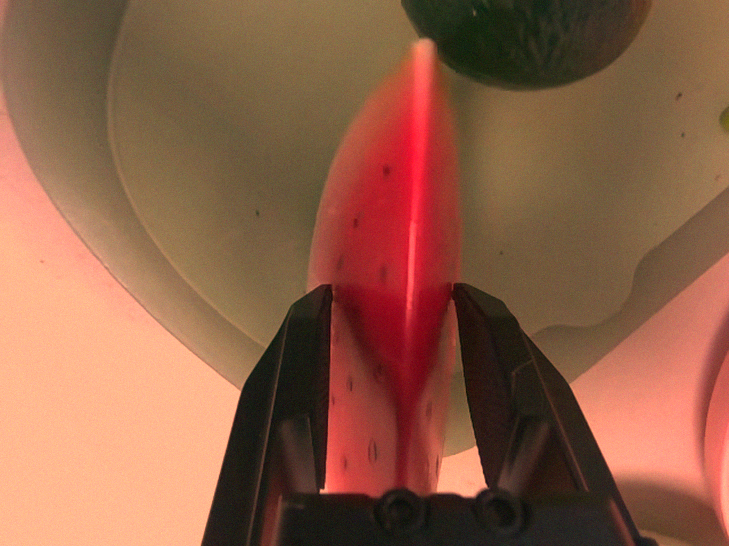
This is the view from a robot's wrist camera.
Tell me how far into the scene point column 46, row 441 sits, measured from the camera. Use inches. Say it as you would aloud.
Seven inches

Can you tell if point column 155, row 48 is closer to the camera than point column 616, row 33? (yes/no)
No

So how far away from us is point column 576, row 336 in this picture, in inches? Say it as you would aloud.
Six inches

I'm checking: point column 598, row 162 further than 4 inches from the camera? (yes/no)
Yes

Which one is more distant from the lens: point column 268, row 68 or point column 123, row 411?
Point column 123, row 411

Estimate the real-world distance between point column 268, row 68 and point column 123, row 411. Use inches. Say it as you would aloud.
Five inches

